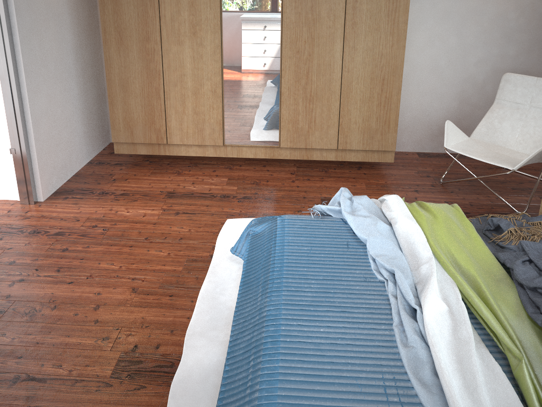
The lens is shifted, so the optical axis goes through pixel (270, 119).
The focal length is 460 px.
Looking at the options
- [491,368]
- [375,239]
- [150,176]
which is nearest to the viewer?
[491,368]

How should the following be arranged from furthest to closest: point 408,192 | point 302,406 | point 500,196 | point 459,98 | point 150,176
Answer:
1. point 459,98
2. point 150,176
3. point 408,192
4. point 500,196
5. point 302,406

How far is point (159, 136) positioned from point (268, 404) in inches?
98.6

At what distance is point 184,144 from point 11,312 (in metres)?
1.74

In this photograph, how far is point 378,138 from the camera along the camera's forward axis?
11.4 feet

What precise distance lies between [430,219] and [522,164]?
3.70ft

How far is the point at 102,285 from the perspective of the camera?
7.54 ft

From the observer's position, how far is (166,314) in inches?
83.0

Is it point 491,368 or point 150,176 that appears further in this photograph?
point 150,176

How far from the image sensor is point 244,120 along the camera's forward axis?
3519 millimetres

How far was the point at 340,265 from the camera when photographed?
1973mm

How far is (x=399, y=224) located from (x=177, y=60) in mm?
2020

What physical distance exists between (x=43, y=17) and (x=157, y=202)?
4.76ft

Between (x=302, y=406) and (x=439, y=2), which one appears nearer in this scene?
(x=302, y=406)

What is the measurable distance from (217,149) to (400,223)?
1.81 meters

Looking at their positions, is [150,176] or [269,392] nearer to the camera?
[269,392]

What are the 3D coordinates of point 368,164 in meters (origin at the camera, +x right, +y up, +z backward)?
(0.81, -0.37, -3.85)

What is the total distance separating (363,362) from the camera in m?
1.48

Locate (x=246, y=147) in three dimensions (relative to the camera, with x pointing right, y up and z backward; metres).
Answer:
(-0.19, -0.21, -3.60)

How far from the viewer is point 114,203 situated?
313 centimetres

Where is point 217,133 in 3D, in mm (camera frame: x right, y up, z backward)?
(-413, -109, -3548)

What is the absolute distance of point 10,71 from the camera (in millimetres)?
2839

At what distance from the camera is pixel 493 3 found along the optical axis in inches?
146
